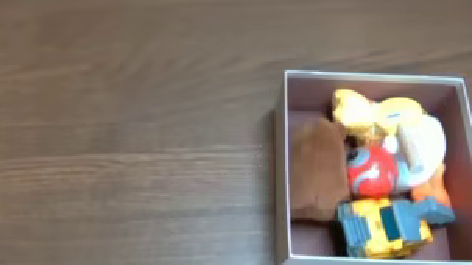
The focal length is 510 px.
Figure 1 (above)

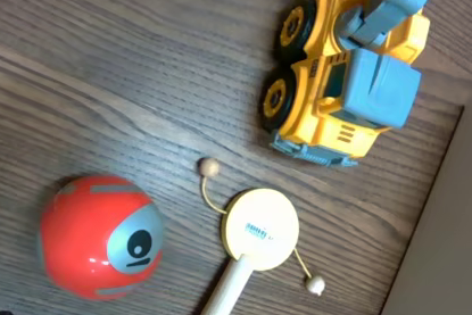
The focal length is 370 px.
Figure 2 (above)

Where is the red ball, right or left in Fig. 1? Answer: Right
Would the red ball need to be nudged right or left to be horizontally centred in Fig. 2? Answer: Right
